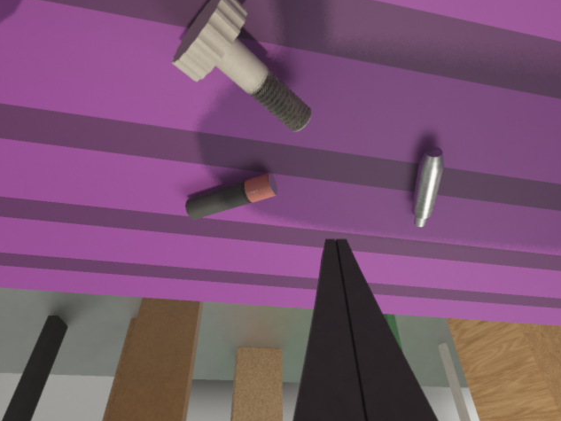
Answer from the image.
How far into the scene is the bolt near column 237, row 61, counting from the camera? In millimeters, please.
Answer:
~92 millimeters
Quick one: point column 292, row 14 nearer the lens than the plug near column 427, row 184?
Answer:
yes
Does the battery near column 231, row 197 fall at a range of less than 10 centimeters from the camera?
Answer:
no
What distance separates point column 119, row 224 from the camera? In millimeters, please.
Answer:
~179 millimeters
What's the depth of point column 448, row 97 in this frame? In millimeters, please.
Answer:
~120 millimeters
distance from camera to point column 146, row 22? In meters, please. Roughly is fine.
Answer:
~0.10 meters
